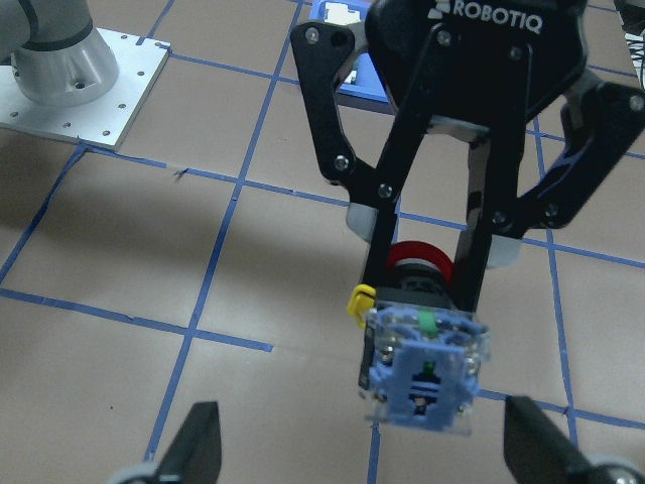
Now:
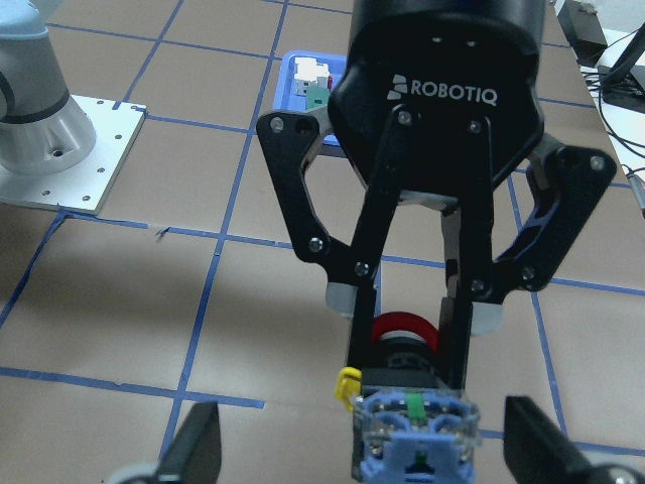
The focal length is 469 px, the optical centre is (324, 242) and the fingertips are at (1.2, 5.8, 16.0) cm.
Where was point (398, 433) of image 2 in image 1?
[409, 341]
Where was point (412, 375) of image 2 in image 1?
[426, 296]
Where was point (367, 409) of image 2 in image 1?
[380, 320]
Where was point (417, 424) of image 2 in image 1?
[428, 336]
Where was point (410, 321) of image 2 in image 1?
[427, 251]
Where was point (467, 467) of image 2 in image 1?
[472, 381]
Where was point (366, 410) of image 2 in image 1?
[379, 321]
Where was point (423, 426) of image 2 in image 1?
[434, 338]
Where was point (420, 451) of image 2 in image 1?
[428, 362]
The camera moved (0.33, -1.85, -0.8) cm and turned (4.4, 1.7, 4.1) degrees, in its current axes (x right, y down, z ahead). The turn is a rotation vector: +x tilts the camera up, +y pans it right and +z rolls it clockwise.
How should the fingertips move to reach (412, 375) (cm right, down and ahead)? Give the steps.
Match in image 1: (426, 296)
Lens distortion: small
Without the rotation = (426, 296) rotated by (-4.4, -1.7, -4.1) degrees = (417, 325)
Disparity in y = 325 - 375 = -50 px
Pixels from centre = 325 - 242 = 83 px
Depth = (focal length * move down - pixels from centre * move ahead) / disparity = (469 * (-1.85) - 83 * (-0.8)) / (-50) = (-867.65 - (-66.4)) / (-50) = -801.25 / (-50) = 16.0 cm
Right of the camera = (x - centre x) * depth / focal length = (412 - 324) * 16.0 / 469 = 3.0 cm
Down from the camera = (y - centre y) * depth / focal length = (375 - 242) * 16.0 / 469 = 4.5 cm
Offset = (right, down, depth) - fingertips = (3.0, 4.5, 16.0) - (1.2, 5.8, 16.0) = (1.8, -1.3, 0.0) cm
Would the fingertips close on that exact spot? maybe
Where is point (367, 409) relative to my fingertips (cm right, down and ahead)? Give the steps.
Match in image 1: (380, 320)
Lens distortion: small
Without the rotation = (380, 320) rotated by (-4.4, -1.7, -4.1) degrees = (373, 353)
Disparity in y = 353 - 409 = -56 px
Pixels from centre = 353 - 242 = 111 px
Depth = (focal length * move down - pixels from centre * move ahead) / disparity = (469 * (-1.85) - 111 * (-0.8)) / (-56) = (-867.65 - (-88.8)) / (-56) = -778.85 / (-56) = 13.9 cm
Right of the camera = (x - centre x) * depth / focal length = (367 - 324) * 13.9 / 469 = 1.3 cm
Down from the camera = (y - centre y) * depth / focal length = (409 - 242) * 13.9 / 469 = 4.9 cm
Offset = (right, down, depth) - fingertips = (1.3, 4.9, 13.9) - (1.2, 5.8, 16.0) = (0.1, -0.9, -2.1) cm
Would the fingertips close on that exact spot? maybe
